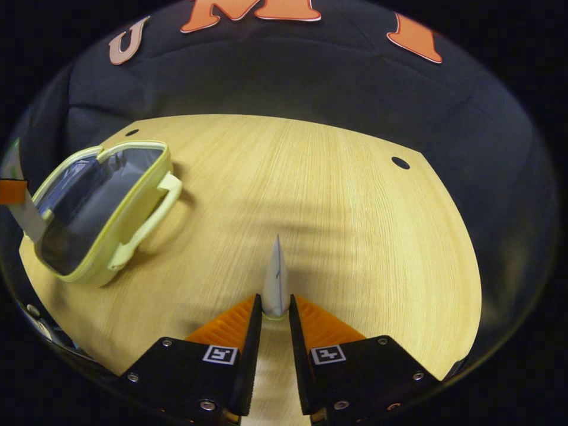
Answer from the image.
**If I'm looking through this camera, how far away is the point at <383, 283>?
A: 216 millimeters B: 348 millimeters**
A

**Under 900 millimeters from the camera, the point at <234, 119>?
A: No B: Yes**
B

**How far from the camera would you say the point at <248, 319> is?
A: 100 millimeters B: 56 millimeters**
A

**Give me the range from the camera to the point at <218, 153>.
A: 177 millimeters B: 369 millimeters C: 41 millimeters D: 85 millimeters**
B

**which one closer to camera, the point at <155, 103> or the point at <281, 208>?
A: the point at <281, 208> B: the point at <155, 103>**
A

